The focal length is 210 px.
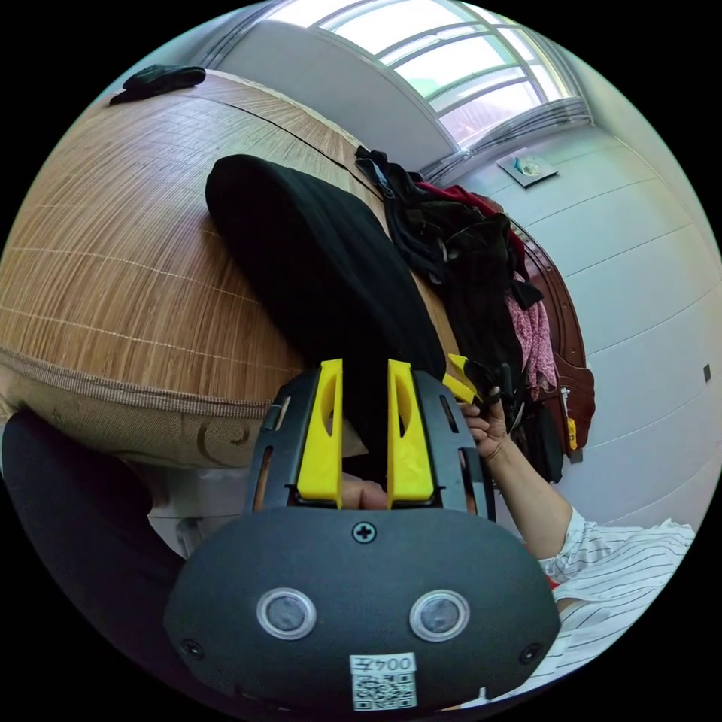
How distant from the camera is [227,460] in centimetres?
17.4

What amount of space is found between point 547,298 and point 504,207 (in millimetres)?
1034

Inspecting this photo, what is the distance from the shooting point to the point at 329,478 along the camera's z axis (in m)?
0.06

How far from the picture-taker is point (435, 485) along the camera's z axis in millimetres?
62

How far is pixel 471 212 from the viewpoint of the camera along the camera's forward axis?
2.015ft

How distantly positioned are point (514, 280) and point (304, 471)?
889 mm

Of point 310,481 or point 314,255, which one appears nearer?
point 310,481

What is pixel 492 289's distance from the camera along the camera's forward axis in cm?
62.0

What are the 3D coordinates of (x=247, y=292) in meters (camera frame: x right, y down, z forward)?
(-0.117, -0.076, 0.187)

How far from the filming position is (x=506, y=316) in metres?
0.63

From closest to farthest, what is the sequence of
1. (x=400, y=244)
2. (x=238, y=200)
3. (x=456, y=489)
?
1. (x=456, y=489)
2. (x=238, y=200)
3. (x=400, y=244)

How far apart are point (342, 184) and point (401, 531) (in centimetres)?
67.2

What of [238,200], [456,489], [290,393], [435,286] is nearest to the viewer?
[456,489]

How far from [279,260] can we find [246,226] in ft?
0.18

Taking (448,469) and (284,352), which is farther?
(284,352)

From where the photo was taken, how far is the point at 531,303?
0.64 meters

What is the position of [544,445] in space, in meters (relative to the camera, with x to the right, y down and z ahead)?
(0.774, 0.333, 0.680)

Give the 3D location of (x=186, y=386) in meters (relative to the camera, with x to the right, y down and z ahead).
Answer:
(-0.133, 0.014, 0.125)

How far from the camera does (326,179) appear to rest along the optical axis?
1.297ft

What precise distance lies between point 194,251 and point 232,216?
0.05 m

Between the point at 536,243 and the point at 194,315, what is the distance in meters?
1.96

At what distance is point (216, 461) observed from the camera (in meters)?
0.17

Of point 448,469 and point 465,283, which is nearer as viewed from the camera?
point 448,469
